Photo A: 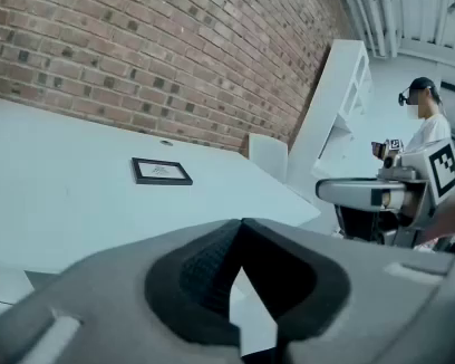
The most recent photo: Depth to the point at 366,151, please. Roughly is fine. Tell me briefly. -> It's 186 centimetres away.
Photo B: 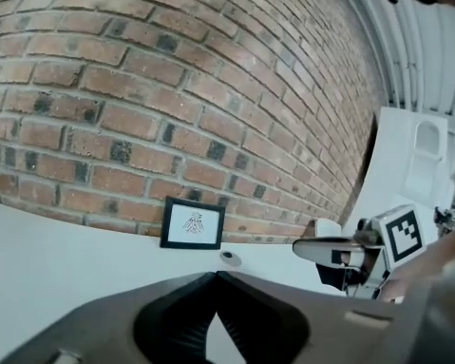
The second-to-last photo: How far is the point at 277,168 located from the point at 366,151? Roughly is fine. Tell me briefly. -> ~169 centimetres
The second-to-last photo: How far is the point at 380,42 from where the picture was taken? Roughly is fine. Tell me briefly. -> Approximately 114 centimetres.
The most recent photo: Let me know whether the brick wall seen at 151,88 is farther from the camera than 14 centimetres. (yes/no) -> Yes
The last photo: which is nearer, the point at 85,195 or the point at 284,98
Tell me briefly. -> The point at 85,195 sits closer.
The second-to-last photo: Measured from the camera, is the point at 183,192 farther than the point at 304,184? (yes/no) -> No
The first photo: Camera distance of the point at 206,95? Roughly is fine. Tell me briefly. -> Around 75 centimetres.
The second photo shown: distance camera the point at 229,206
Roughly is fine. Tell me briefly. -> The camera is 39 centimetres from the point at 229,206.
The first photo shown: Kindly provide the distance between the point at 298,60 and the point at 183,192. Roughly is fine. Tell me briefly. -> My estimate is 119 centimetres.
